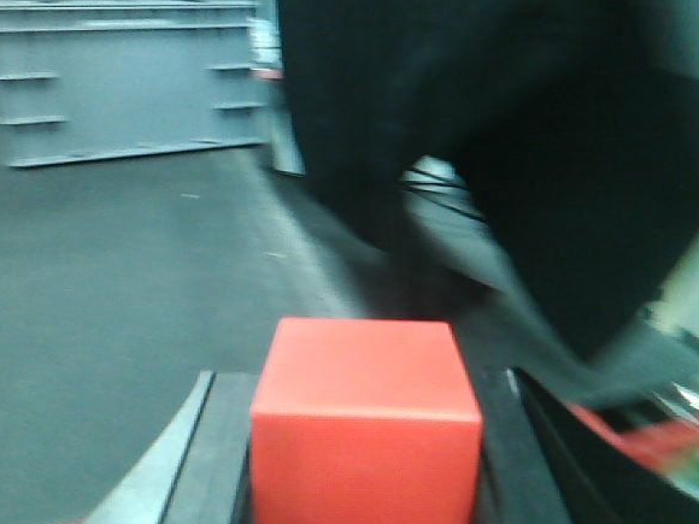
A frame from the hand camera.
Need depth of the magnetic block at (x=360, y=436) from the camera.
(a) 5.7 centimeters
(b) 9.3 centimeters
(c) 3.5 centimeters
(b) 9.3 centimeters
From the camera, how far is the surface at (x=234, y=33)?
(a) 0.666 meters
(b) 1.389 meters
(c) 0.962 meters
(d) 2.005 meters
(c) 0.962 meters
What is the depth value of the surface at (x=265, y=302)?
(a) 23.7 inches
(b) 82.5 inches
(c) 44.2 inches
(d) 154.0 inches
(a) 23.7 inches
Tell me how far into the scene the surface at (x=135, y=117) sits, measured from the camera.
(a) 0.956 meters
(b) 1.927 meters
(a) 0.956 meters
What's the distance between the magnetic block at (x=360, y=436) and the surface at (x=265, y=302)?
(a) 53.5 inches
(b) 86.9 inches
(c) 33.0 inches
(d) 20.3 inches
(d) 20.3 inches
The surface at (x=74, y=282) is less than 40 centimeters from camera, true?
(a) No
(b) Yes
(a) No
